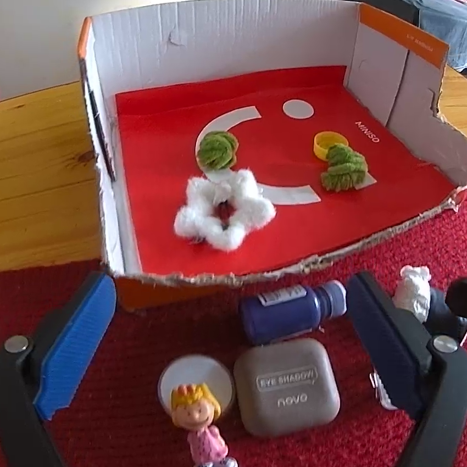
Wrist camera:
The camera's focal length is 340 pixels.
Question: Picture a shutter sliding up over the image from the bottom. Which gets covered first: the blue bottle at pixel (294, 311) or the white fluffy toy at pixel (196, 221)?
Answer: the blue bottle

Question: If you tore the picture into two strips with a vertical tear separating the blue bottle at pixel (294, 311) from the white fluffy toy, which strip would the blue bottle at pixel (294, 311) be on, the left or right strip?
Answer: right

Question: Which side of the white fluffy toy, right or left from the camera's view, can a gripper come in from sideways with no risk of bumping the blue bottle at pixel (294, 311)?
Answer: left

